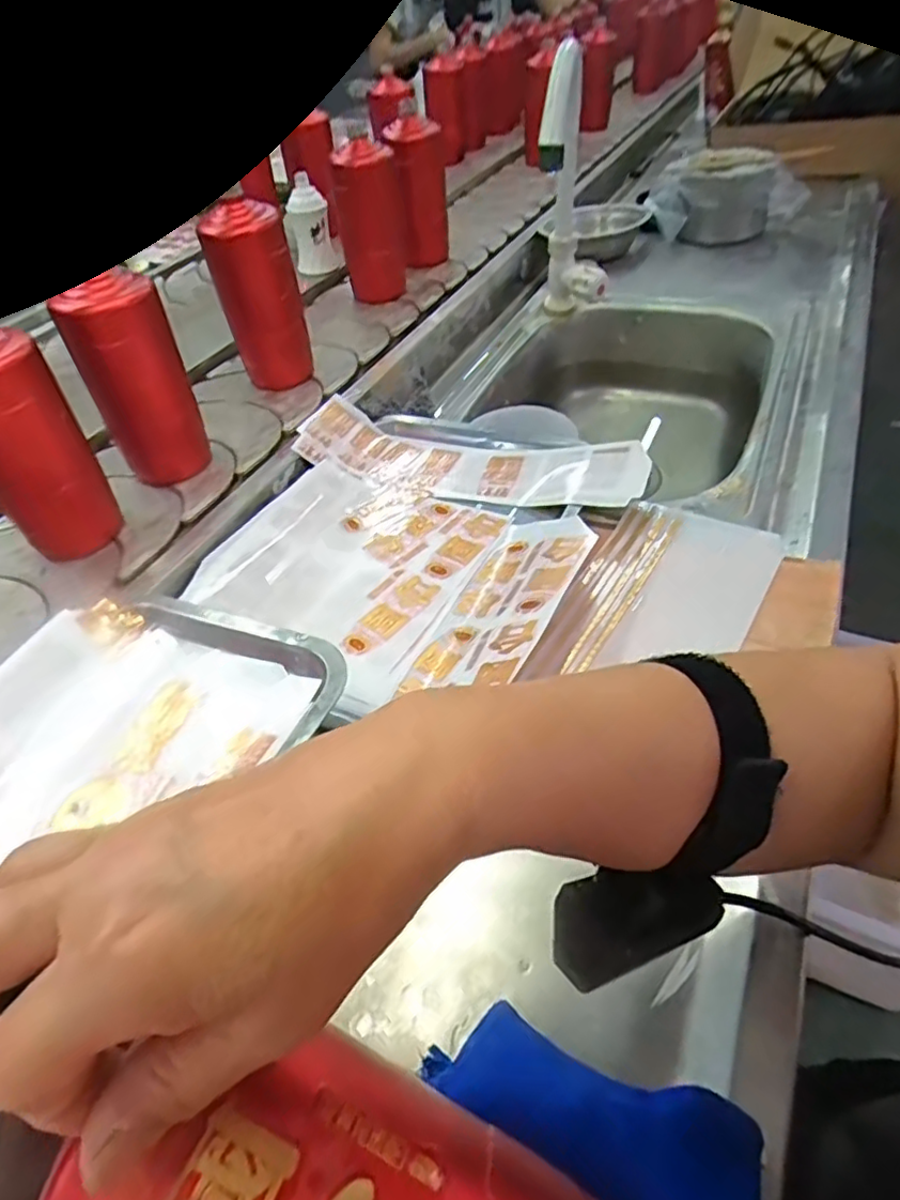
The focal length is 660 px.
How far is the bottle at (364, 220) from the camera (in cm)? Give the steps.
Edges: (359, 136), (378, 305)
Real size ≈ 22.5 cm
Apparent size = sqrt((378 - 359)^2 + (305 - 136)^2) = 170 px
Distance from the camera = focal length * real size / apparent size = 660 * 22.5 / 170 = 87.4 cm
